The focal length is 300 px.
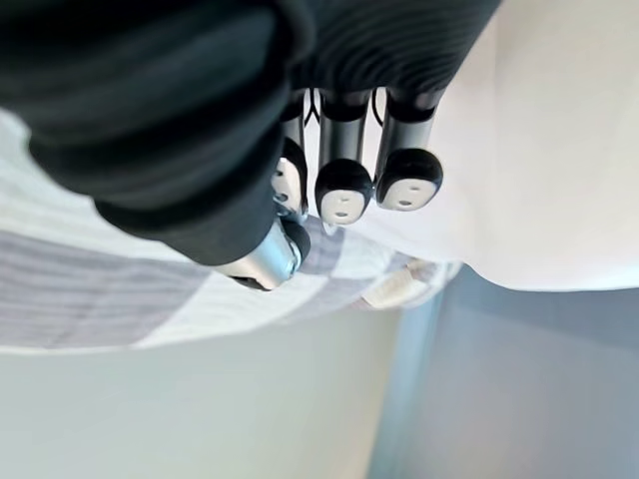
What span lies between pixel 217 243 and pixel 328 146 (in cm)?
7.3

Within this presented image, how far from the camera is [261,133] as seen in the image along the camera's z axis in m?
0.061

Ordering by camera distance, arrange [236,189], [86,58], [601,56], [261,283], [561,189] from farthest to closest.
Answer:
[561,189] > [601,56] > [261,283] > [236,189] > [86,58]

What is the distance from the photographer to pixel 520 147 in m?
0.225

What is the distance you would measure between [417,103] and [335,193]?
0.137 ft

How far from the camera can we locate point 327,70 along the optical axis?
0.077m

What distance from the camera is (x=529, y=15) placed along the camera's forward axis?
0.175 metres

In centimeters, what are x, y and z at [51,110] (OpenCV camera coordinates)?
(-3.8, -2.1, 4.4)

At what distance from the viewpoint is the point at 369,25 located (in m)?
0.064

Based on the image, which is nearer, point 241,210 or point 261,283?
point 241,210

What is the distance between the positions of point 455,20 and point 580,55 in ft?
0.592

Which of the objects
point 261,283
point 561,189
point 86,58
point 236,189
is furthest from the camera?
point 561,189

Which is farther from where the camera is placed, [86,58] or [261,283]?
[261,283]

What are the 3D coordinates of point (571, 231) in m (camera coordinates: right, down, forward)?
(0.206, -0.016, 0.238)

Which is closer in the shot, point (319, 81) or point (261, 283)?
point (319, 81)

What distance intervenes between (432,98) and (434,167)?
2.4 centimetres

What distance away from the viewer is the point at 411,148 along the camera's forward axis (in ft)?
0.375

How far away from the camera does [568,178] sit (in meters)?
0.218

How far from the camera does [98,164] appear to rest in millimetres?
51

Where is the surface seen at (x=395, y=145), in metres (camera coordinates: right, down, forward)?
(0.032, -0.041, 0.116)

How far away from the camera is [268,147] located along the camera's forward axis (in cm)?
6.6

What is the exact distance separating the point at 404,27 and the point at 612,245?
27.0 cm

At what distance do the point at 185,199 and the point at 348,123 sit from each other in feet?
0.263
